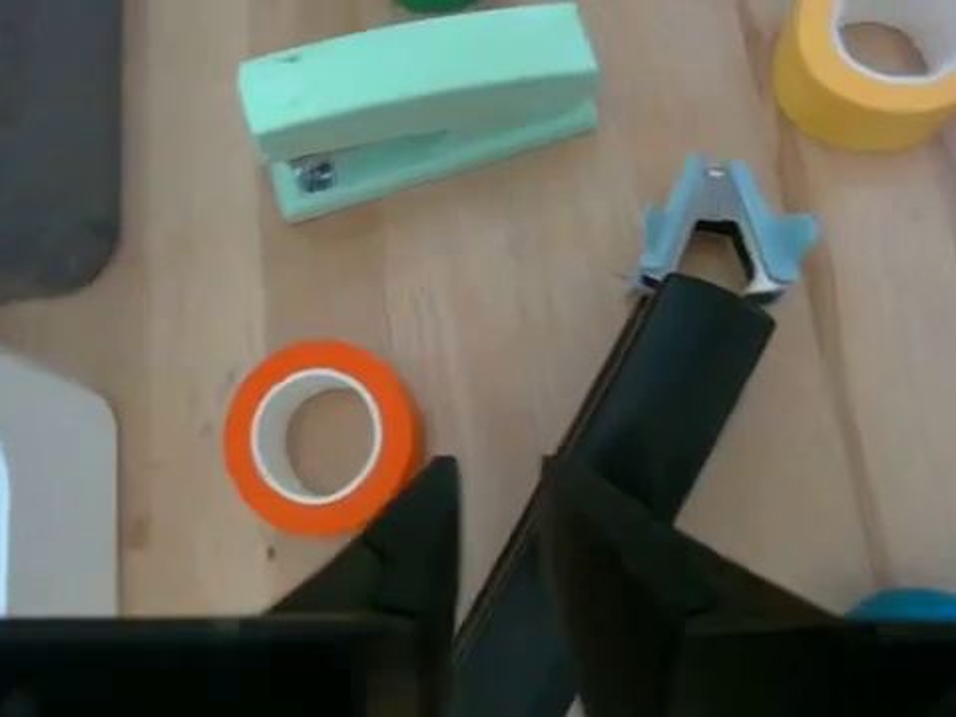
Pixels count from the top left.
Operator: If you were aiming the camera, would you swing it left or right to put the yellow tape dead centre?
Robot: Right.
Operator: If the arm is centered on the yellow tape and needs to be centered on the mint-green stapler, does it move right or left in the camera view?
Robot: Left.
